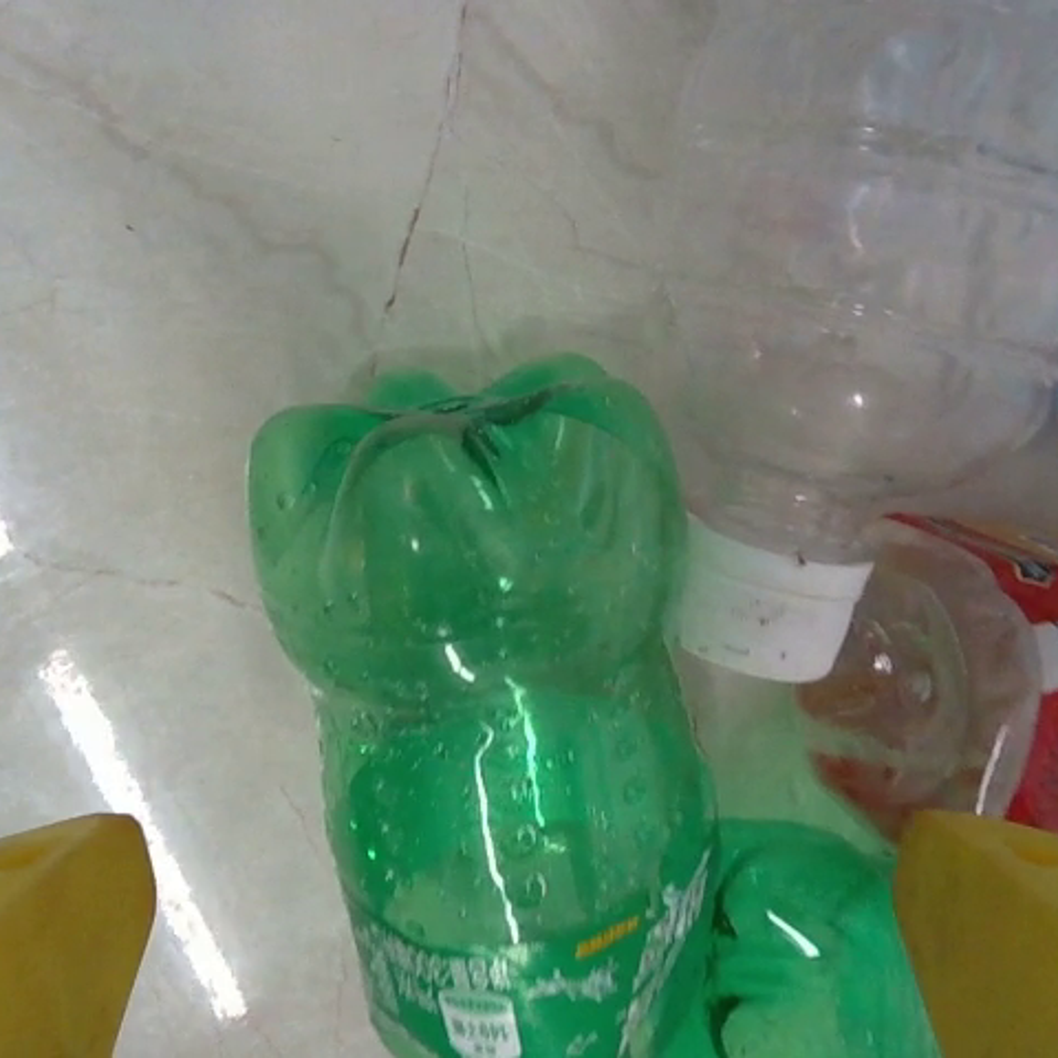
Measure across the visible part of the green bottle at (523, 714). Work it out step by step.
Real size ~ 5.1 cm
Edge pixels: (322, 736), (680, 698)
Size in the image = sqrt((680 - 322)**2 + (736 - 698)**2) = 360 px
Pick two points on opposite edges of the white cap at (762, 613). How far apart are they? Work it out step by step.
Real size ~ 2.0 cm
Edge pixels: (747, 674), (778, 554)
Size in the image = sqrt((778 - 747)**2 + (674 - 554)**2) = 124 px
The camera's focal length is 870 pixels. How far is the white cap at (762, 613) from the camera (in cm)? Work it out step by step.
Depth = focal length * real size / size in the image = 870 * 2.0 / 124 = 14.0 cm
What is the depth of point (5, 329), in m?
0.133
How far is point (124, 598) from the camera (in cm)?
14.9
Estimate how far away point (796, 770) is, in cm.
19.3
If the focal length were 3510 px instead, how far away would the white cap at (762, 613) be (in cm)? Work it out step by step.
Depth = focal length * real size / size in the image = 3510 * 2.0 / 124 = 56.6 cm
